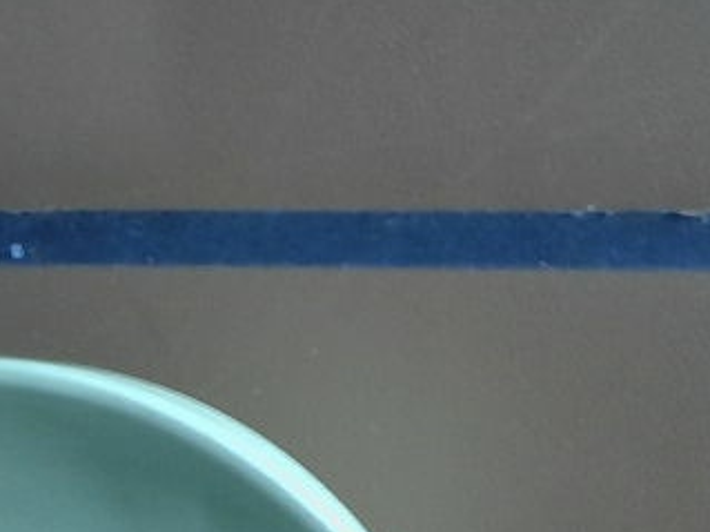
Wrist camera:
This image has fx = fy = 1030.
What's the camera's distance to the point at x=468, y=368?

17.8 centimetres.

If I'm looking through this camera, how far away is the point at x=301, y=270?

18.0 centimetres.

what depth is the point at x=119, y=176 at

18.1 centimetres.

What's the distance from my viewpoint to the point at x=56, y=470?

17.8 centimetres.

